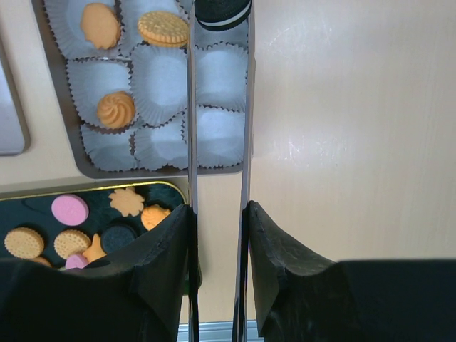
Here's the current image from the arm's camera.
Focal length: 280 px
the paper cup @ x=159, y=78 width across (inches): 2.2
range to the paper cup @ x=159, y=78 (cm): 28.8
